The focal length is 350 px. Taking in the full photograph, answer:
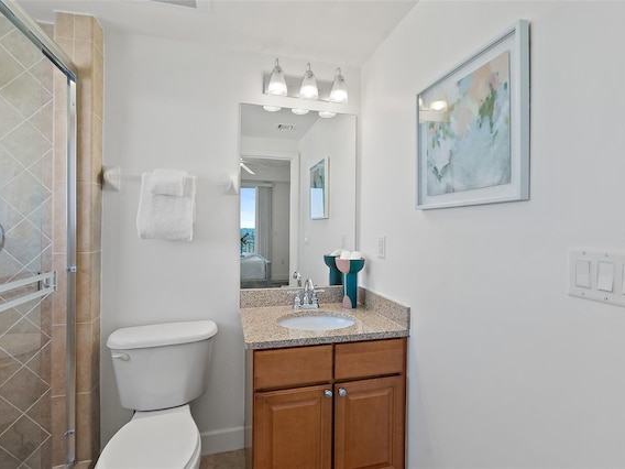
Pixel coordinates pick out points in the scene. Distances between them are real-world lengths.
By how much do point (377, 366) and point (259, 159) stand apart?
4.24 feet

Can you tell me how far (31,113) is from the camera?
153 cm

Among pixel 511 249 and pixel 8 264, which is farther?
pixel 8 264

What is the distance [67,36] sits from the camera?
167 centimetres

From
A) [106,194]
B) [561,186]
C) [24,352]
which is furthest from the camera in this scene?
[106,194]

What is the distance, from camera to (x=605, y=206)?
2.60 feet

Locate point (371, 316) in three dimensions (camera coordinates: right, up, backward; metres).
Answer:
(0.31, -0.43, -1.83)

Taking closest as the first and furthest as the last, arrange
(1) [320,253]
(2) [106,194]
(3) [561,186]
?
(3) [561,186]
(2) [106,194]
(1) [320,253]

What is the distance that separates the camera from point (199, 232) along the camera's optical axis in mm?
1951

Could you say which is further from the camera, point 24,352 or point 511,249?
point 24,352

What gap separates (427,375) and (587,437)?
67 cm

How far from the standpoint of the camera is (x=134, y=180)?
186 centimetres

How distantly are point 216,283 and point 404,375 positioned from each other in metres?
1.11

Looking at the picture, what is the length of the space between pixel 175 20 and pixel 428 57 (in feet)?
4.03

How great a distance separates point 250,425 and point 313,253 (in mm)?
991

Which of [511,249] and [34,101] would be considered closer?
[511,249]

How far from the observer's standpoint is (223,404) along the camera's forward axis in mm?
2007

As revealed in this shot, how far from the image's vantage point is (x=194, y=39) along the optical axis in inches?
74.3

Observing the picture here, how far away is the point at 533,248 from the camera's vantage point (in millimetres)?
980

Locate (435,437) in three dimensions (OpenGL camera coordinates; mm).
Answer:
(502, -830, -1422)

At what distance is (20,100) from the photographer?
4.79ft

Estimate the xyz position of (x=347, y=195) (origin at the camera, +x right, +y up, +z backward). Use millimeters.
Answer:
(215, 243, -2163)

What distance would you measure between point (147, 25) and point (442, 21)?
4.66 ft
